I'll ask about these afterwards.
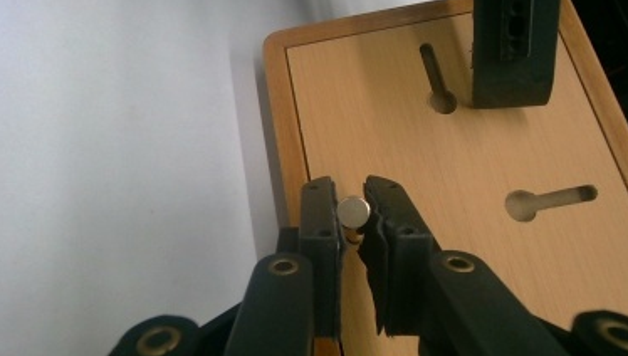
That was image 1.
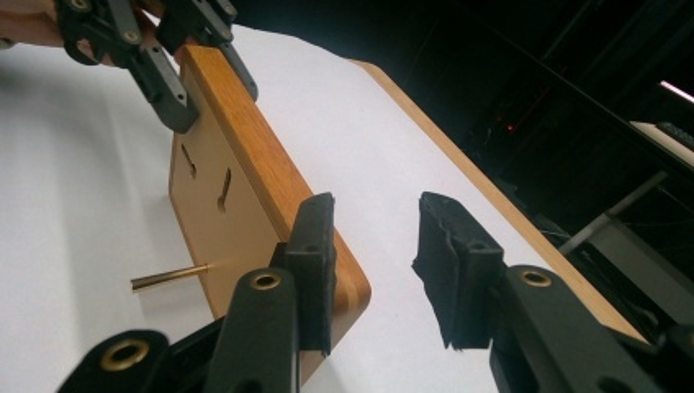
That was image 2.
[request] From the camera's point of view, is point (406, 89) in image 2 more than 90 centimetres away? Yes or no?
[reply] Yes.
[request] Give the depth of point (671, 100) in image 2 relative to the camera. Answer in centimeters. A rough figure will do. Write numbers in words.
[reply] One hundred fifty-three centimetres.
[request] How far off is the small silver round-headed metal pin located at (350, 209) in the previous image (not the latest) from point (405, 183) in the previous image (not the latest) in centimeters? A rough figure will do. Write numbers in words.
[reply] Three centimetres.
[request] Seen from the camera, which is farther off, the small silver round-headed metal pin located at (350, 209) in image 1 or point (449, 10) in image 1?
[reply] Point (449, 10) in image 1.
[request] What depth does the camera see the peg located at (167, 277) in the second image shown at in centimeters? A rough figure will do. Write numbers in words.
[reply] Twenty centimetres.
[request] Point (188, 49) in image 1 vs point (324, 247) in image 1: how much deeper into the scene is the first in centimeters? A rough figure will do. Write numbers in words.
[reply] Six centimetres.
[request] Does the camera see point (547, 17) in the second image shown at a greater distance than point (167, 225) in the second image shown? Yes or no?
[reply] Yes.
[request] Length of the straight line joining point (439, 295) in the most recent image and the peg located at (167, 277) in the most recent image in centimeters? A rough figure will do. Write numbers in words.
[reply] Seventeen centimetres.
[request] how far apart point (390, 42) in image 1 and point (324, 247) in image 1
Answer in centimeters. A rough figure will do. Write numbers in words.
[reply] Nine centimetres.
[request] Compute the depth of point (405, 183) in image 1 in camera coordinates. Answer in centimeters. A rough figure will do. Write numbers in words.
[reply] Eleven centimetres.
